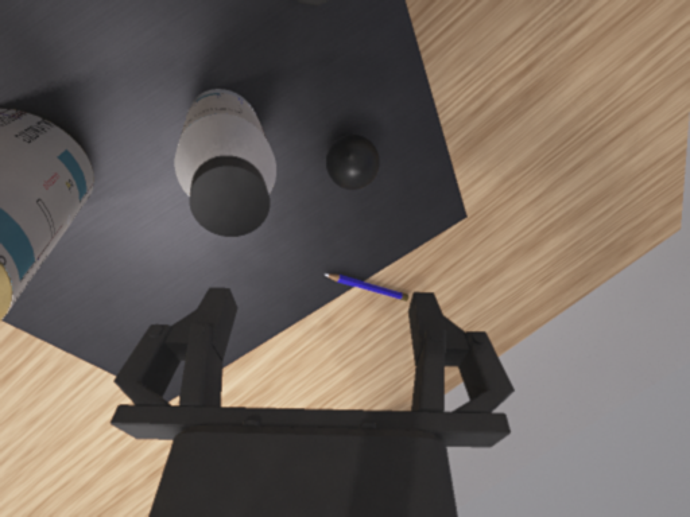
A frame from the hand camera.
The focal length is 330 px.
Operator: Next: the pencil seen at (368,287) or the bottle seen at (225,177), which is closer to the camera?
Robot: The bottle is nearer the lens.
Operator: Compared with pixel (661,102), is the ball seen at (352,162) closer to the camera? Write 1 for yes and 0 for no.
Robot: 1
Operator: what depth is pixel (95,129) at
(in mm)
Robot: I'd estimate 206 mm.
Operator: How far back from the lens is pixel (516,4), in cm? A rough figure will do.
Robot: Looks like 24 cm.
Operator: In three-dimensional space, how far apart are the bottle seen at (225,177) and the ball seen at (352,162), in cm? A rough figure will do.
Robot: Somewhere around 12 cm.
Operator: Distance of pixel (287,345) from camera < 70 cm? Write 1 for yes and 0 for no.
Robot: 1
